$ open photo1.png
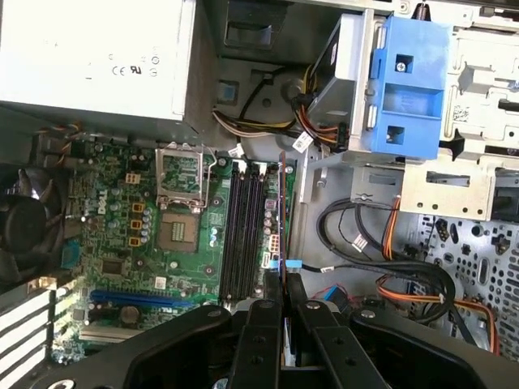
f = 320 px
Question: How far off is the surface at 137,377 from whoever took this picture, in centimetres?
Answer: 8.1 centimeters

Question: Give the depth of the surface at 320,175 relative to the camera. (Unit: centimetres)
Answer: 36.3 centimeters

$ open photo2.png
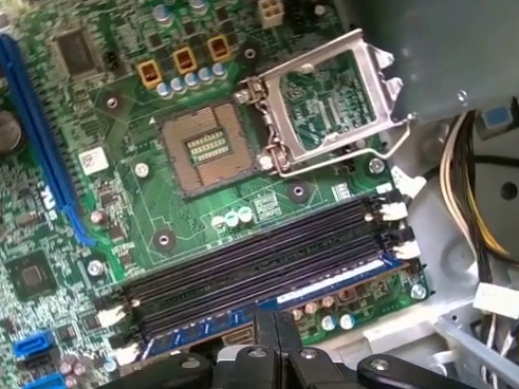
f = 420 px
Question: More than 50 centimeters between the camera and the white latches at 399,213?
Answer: no

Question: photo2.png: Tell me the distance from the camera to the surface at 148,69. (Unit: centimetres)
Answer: 20.9 centimeters

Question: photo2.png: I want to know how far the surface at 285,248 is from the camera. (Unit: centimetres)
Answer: 21.7 centimeters

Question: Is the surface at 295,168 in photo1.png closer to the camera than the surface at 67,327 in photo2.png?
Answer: no

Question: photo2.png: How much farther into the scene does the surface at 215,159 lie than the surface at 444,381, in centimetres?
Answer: 11.5 centimeters

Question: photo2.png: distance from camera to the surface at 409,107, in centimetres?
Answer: 19.6 centimeters

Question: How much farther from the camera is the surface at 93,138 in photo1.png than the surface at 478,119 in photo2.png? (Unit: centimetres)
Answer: 10.8 centimeters

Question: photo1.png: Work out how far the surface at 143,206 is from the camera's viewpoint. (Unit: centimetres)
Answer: 33.8 centimeters

